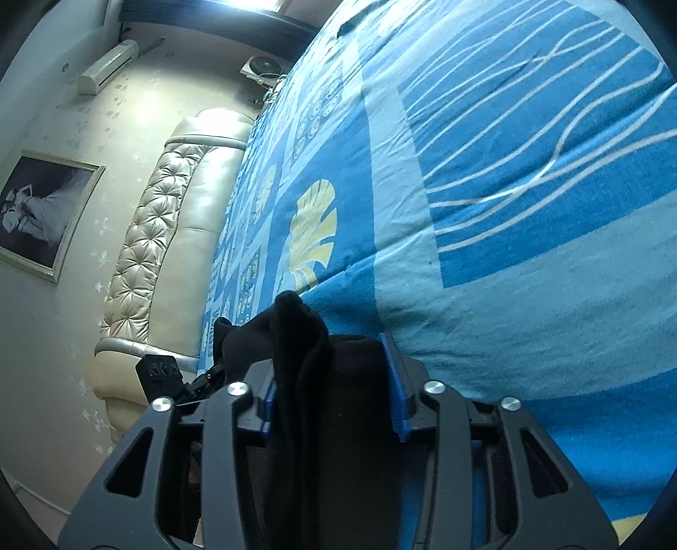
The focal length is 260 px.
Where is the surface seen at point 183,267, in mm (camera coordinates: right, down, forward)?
(-739, -28, 1089)

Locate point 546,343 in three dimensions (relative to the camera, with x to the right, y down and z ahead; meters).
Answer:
(0.063, 0.021, 0.058)

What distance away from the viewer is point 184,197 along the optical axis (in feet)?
3.943

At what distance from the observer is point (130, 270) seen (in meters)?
1.010

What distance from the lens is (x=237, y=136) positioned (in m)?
1.391

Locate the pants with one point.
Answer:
(296,321)

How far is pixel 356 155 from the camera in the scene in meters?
0.192

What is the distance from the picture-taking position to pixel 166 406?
0.061 meters

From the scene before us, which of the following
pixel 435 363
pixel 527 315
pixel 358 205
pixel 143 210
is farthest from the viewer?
pixel 143 210

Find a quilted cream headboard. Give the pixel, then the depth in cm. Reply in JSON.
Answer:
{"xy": [169, 237], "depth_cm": 111.8}

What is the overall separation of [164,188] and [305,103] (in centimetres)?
122.3

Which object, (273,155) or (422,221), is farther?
(273,155)

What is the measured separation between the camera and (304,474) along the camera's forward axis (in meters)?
0.074

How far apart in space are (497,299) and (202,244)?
1296 millimetres

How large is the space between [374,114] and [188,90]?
259.1cm

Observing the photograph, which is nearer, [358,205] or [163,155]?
[358,205]

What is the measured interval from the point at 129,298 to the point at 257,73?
7.202ft

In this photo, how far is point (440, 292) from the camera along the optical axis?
0.100 m

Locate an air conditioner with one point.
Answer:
(107, 65)

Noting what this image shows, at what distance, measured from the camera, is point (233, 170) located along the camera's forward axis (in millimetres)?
1319

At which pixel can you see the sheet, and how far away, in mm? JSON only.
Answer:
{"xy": [508, 254], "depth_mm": 77}
